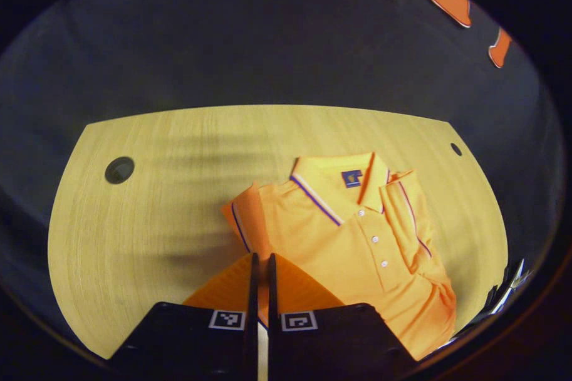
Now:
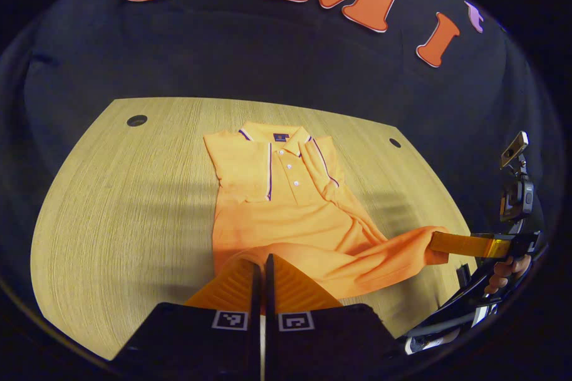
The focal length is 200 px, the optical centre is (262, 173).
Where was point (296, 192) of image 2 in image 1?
[383, 275]
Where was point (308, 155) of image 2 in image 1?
[393, 207]
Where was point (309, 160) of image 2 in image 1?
[395, 215]
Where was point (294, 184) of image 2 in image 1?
[381, 266]
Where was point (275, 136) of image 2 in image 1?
[345, 177]
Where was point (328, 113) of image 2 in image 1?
[386, 113]
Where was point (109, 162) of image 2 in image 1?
[111, 259]
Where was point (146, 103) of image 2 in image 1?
[131, 127]
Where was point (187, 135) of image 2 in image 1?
[212, 194]
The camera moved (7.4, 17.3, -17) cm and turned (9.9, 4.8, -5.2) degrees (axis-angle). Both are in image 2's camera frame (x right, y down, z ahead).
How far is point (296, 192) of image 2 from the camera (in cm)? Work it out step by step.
Match in image 1: (383, 275)
Lens distortion: too large to triangulate
Depth by eye ≈ 35.2 cm
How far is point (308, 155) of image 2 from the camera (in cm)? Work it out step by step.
Match in image 1: (393, 207)
Lens distortion: too large to triangulate
Depth by eye ≈ 43.7 cm
